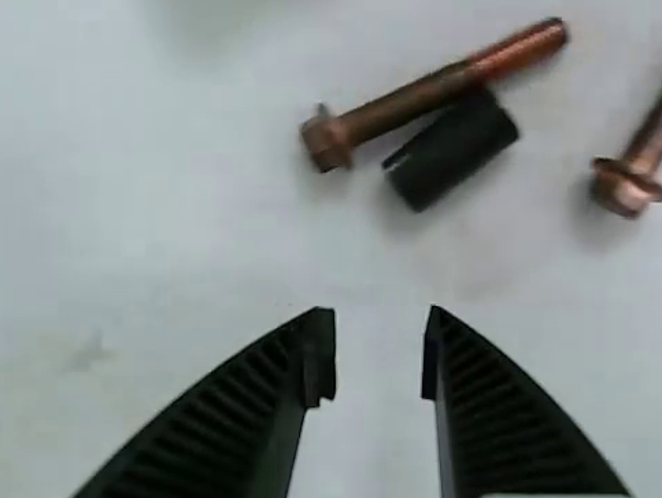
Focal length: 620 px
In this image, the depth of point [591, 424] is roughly 17.1 centimetres.
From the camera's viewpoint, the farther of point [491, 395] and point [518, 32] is point [518, 32].
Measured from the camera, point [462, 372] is 11.1 centimetres away.
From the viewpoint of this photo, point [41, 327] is 21.0 centimetres away.
